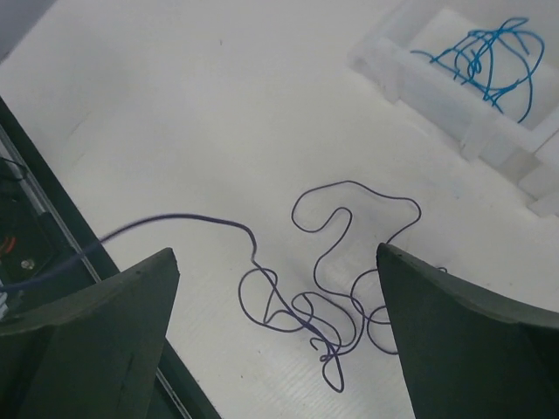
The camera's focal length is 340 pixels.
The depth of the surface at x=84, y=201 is 42.0 centimeters.
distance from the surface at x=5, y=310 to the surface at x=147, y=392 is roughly 42.3 centimeters
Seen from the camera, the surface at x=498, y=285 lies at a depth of 27.8 centimeters.
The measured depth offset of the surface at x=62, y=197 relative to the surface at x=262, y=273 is 9.5 centimeters.
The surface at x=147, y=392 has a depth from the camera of 11.4 centimeters.
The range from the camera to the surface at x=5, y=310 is 41.4 centimeters.
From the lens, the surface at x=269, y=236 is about 34.2 centimeters away.
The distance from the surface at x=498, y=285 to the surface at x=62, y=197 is 49.0 centimeters.
